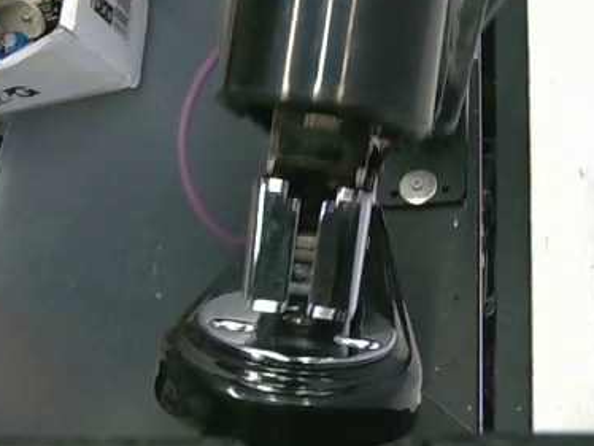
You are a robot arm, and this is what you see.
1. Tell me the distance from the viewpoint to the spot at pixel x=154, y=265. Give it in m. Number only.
0.557
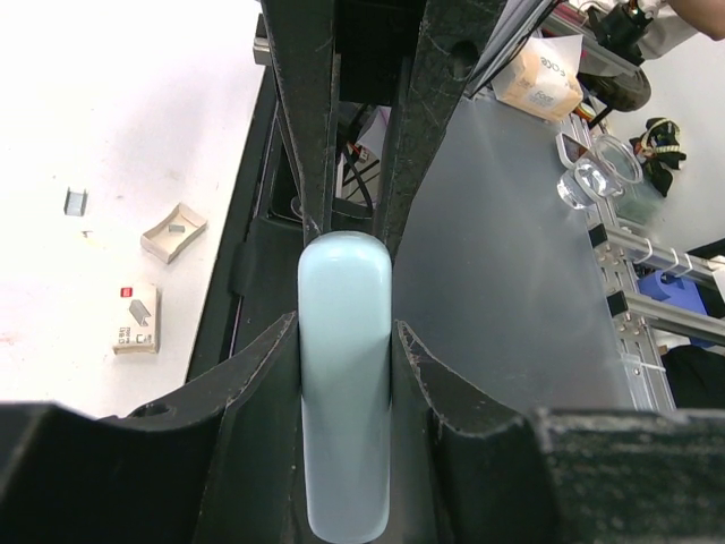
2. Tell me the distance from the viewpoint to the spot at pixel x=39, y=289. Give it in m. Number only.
0.337
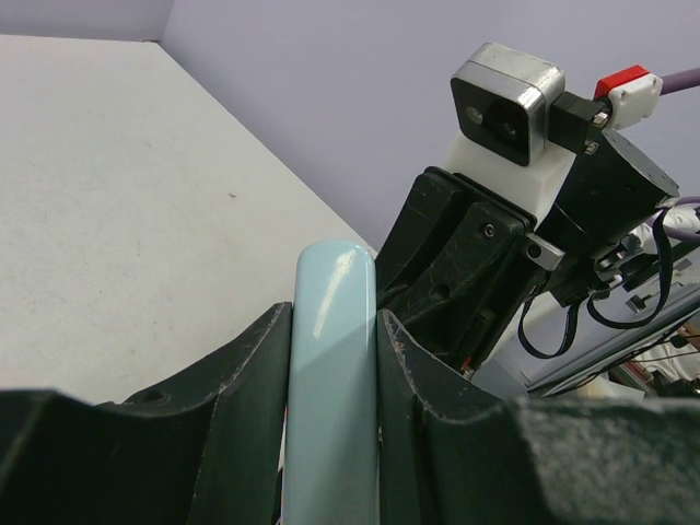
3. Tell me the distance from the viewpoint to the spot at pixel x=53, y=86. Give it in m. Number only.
0.609
